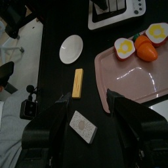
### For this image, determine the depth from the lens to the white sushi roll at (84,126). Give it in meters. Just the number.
0.281

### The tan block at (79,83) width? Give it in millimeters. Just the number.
28

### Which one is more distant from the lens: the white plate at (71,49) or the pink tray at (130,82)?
white plate

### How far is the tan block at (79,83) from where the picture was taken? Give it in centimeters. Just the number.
34.3

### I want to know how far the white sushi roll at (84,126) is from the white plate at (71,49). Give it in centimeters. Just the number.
24.0

